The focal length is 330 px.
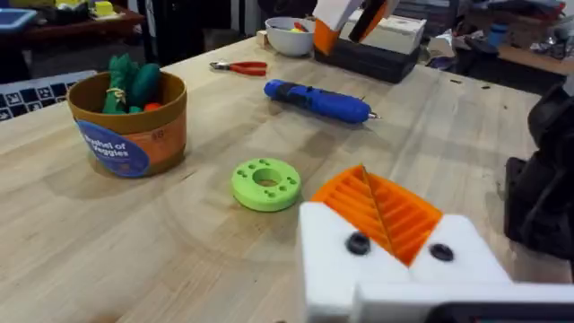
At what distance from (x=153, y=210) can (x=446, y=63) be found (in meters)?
1.345

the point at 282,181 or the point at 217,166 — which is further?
the point at 217,166

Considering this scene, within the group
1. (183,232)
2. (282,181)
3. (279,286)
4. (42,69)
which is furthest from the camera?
(42,69)

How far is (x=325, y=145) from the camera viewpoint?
52.8 centimetres

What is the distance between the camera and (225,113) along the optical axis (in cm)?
58.5

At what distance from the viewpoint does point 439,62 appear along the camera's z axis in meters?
1.336

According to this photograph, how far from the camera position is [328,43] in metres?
0.382

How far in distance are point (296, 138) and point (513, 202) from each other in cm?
31.7

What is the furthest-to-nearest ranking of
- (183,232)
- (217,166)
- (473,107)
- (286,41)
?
1. (286,41)
2. (473,107)
3. (217,166)
4. (183,232)

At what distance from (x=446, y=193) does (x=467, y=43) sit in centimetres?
128.1

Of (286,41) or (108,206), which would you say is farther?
(286,41)

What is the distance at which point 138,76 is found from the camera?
0.444 metres

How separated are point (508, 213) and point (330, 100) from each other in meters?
0.316

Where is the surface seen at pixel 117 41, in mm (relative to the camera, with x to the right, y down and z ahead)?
(-1814, -1340, 3557)

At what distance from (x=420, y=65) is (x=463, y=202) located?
1.891 feet

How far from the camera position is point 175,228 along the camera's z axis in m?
0.363

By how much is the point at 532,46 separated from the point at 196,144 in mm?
1807

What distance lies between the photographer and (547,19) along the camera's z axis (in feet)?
5.096

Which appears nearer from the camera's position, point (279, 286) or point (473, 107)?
point (279, 286)

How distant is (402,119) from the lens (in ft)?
2.054

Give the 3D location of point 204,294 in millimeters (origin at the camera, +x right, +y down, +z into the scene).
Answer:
(-75, 120, 303)

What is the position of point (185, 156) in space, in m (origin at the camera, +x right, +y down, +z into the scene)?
(-0.144, -0.012, 0.472)

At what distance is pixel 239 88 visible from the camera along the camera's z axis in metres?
0.676
